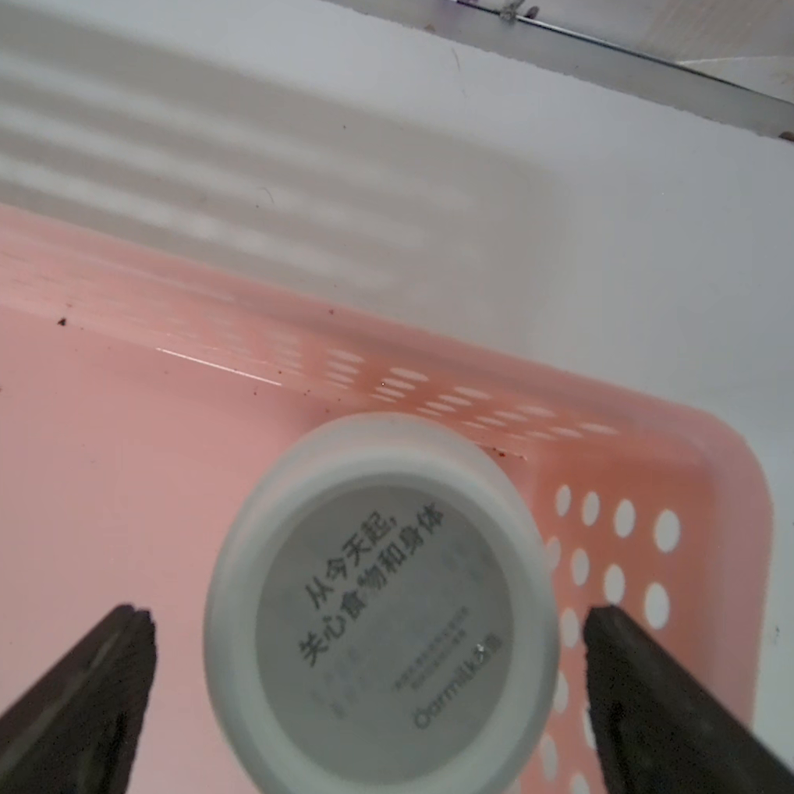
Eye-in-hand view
Q1. Do we move right or left to line up with the pink basket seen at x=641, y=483?
A1. Right

Q2. How much farther forward along the gripper's pointing direction is the pink basket than the fingertips? (in millimeters) Roughly is fine.
A2. Approximately 35 mm

Q3. How much up or down, in end-effector terms, separates the jaws' aim from the pink basket? (in millimeters) Roughly is fine.
A3. Up: 3 mm

